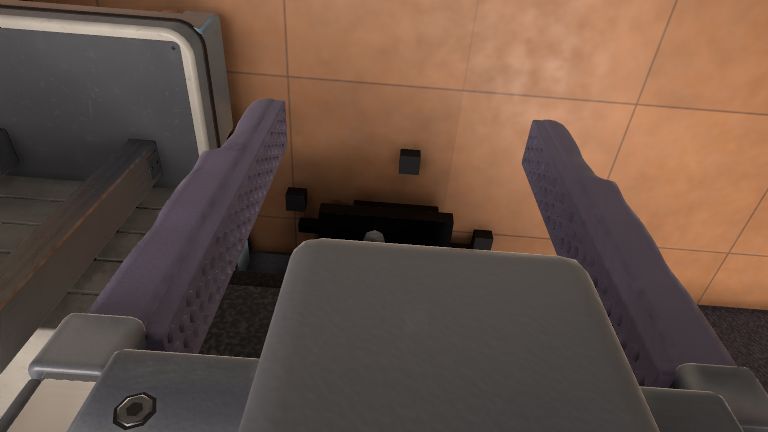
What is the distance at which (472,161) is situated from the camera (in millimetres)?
1224

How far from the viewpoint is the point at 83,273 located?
81.9 centimetres

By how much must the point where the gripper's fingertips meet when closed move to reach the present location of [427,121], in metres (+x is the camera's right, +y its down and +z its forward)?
(0.096, -0.197, 1.002)

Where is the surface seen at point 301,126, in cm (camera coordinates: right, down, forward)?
(-20.0, -21.7, 119.0)

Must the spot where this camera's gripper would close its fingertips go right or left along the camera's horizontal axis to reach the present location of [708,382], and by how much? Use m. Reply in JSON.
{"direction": "right", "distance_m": 0.043}

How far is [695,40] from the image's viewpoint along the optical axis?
1.033m

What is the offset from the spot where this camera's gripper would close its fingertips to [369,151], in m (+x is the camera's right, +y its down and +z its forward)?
(-0.044, -0.132, 1.055)

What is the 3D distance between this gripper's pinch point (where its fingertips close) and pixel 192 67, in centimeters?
84.6

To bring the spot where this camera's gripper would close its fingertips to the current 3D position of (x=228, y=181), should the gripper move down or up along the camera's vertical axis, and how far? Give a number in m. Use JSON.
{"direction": "down", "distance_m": 0.020}

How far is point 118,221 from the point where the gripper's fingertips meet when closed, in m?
0.847

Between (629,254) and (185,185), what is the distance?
0.329ft

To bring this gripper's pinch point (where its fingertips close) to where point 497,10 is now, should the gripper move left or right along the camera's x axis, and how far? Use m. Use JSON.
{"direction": "right", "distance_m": 0.228}

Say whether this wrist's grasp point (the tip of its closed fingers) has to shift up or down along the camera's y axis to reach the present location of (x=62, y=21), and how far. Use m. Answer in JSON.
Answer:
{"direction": "up", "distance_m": 0.313}

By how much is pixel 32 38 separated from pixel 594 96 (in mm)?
1130

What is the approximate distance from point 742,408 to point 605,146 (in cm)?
122.6

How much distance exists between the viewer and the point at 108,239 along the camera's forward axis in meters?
0.838

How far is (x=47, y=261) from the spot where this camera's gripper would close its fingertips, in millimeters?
716

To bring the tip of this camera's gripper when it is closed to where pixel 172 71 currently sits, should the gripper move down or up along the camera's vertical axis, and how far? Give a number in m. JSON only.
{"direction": "up", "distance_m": 0.236}

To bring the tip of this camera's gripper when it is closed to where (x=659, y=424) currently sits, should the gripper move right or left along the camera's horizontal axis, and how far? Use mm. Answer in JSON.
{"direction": "right", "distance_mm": 26}

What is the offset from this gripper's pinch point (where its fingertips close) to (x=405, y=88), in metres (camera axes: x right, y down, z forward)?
(0.042, -0.264, 0.957)
